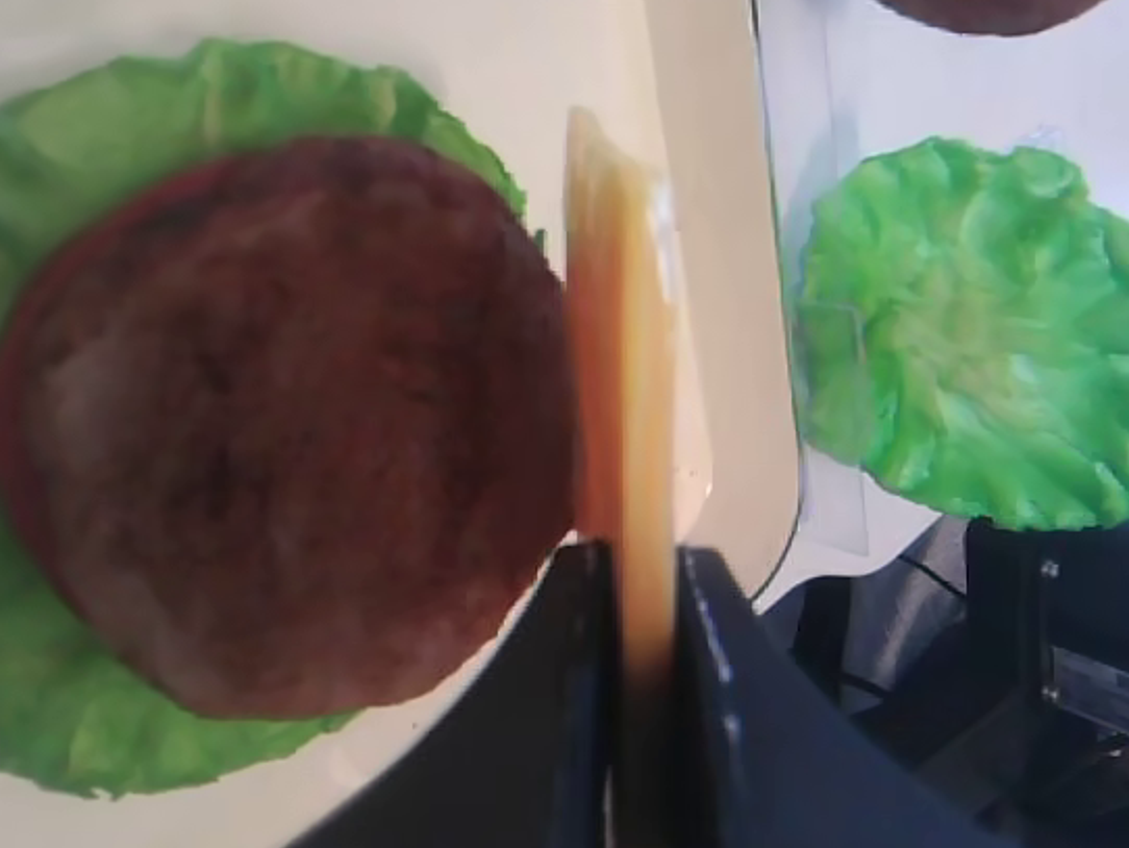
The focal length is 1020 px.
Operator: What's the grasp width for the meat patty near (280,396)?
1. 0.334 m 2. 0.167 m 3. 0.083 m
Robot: 3
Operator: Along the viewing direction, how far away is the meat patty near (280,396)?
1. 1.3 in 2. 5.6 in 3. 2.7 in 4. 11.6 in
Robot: 2
